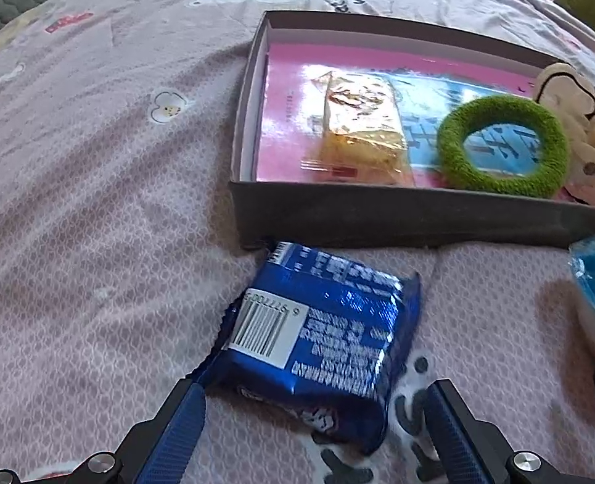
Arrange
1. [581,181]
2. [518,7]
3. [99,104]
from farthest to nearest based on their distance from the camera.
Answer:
[518,7] → [99,104] → [581,181]

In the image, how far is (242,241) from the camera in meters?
0.16

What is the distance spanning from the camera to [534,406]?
0.11m

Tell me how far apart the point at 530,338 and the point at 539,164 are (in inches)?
3.54

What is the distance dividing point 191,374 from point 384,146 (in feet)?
0.39

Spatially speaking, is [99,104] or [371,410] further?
[99,104]

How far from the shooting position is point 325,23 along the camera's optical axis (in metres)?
0.28

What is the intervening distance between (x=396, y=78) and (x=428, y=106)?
0.04m

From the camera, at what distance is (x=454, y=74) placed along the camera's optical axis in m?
0.28

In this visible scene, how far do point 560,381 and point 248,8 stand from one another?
0.41 metres

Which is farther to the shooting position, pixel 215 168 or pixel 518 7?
pixel 518 7

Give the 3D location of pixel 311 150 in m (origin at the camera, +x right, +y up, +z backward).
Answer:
(0.007, 0.048, -0.196)

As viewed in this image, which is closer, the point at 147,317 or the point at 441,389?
the point at 441,389

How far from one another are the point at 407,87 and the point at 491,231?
144 mm

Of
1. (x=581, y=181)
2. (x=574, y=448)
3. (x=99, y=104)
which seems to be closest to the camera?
(x=574, y=448)

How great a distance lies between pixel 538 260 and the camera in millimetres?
153

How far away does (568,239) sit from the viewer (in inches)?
6.21

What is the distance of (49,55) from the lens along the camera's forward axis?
11.64 inches

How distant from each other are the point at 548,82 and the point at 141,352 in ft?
0.83

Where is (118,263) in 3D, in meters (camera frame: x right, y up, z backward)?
(-0.075, -0.007, -0.148)

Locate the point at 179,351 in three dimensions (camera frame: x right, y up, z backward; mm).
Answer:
(-42, -37, -125)

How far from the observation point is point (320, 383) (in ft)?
0.34

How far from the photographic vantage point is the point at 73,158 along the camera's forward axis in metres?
0.18
